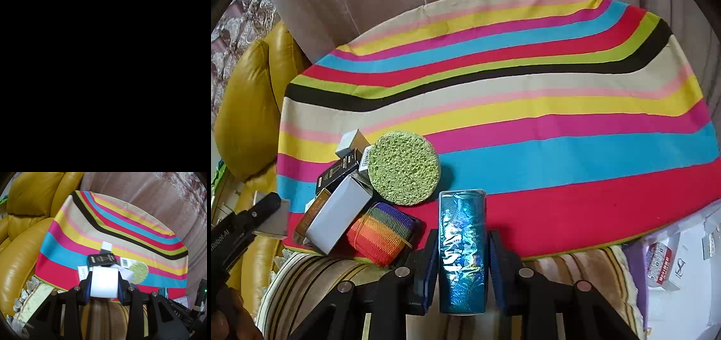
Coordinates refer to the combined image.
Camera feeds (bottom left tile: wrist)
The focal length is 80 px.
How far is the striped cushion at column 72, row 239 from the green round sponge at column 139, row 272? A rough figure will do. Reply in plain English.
My estimate is 25 centimetres.

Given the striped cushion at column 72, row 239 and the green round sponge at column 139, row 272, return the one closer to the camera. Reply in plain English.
The green round sponge is closer to the camera.

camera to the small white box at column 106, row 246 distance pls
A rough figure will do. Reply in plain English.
Approximately 26 centimetres.

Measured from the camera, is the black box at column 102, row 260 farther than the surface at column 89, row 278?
yes

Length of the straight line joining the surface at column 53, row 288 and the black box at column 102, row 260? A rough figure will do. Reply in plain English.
Around 16 centimetres.

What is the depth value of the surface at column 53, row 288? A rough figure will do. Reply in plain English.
Somewhere near 15 centimetres.

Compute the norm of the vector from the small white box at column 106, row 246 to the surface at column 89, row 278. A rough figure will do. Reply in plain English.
I get 17 centimetres.

